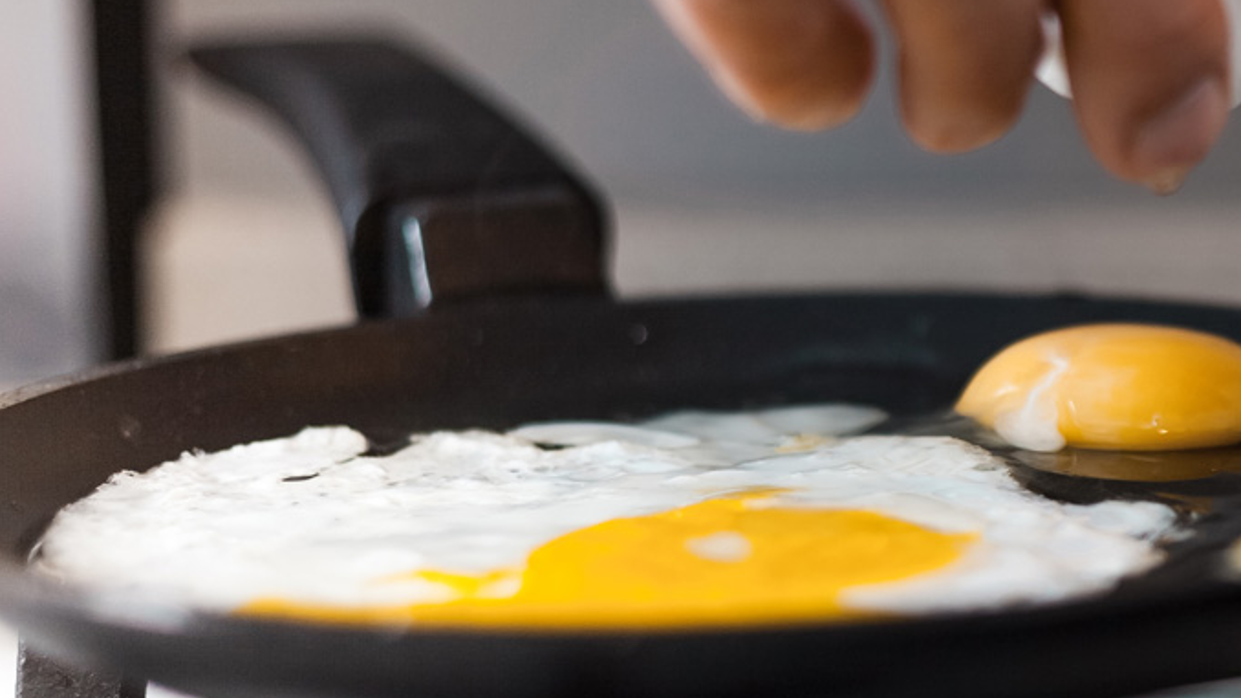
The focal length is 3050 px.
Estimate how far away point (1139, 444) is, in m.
0.411
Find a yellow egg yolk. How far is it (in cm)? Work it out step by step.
Pixel: (678, 568)
Edge pixels: (244, 609), (969, 535)
Size in the image = sqrt((969 - 244)^2 + (609 - 535)^2) = 729 px
Actual size ≈ 8.2 cm
Distance from the camera = focal length * actual size / size in the image = 3050 * 8.2 / 729 = 34.3 cm
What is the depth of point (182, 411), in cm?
41.6
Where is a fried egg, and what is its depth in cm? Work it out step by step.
Pixel: (599, 530)
Edge pixels: (46, 539), (1170, 521)
Size in the image = sqrt((1170 - 46)^2 + (539 - 521)^2) = 1124 px
Actual size ≈ 13.3 cm
Distance from the camera = focal length * actual size / size in the image = 3050 * 13.3 / 1124 = 36.1 cm
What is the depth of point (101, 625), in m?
0.295
